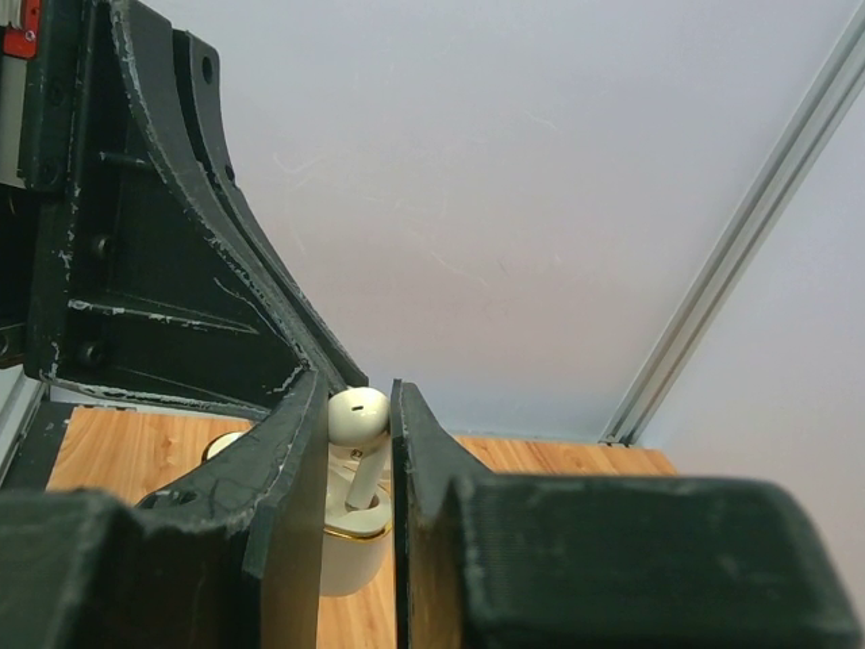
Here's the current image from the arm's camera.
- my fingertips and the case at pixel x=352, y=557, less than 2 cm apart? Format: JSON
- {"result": false}
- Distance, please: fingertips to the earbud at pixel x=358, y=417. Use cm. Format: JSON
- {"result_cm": 1.1}
